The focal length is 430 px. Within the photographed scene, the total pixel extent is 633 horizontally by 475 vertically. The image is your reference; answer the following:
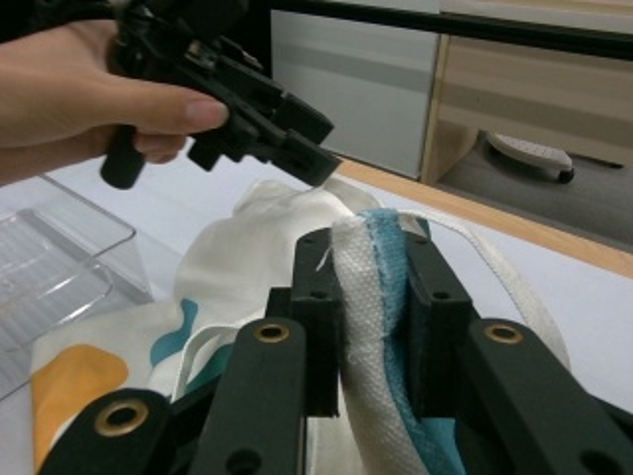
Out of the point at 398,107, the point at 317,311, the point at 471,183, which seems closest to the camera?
the point at 317,311

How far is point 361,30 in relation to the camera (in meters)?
1.513

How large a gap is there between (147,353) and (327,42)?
5.094 ft

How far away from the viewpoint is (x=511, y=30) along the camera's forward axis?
1035mm

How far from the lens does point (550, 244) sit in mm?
500

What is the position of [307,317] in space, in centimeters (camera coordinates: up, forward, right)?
(-1.5, 7.8, -0.2)

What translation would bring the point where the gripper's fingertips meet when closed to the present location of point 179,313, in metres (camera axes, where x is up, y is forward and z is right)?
(-0.050, 0.209, -0.113)

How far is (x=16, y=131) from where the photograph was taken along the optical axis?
201 millimetres

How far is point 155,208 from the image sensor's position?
526 millimetres

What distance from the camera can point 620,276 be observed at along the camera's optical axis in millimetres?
425

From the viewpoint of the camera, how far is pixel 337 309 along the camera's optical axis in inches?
3.14

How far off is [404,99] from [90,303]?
4.670 ft

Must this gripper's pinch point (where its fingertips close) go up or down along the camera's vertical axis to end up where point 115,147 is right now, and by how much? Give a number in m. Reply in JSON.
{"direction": "up", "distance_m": 0.060}

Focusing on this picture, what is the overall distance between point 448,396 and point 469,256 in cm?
39.8

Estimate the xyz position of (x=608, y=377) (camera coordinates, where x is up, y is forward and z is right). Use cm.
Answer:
(-10.9, 33.1, 22.9)

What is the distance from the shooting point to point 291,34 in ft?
5.538

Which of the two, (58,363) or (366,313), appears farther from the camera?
(58,363)

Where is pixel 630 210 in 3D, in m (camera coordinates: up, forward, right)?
(0.102, 1.617, 1.203)

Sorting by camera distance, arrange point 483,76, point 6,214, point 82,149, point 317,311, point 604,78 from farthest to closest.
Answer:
point 483,76 → point 604,78 → point 6,214 → point 82,149 → point 317,311

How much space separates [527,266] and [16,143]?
435mm

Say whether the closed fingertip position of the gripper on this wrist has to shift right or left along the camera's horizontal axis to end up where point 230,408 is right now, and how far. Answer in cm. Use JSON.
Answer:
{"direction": "left", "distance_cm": 2.1}

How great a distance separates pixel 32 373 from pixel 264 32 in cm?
154.6

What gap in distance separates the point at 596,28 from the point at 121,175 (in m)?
1.239

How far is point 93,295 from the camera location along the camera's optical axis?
0.351 metres

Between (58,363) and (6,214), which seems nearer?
(58,363)

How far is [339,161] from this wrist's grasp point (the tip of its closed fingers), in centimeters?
16.3

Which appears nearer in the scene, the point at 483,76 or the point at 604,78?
the point at 604,78
